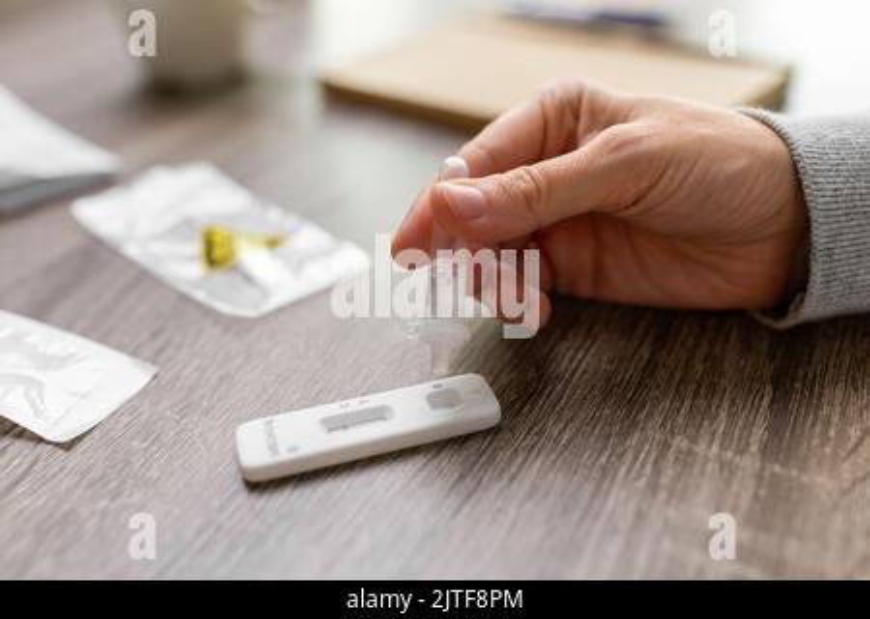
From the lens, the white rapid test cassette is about 13 inches away.
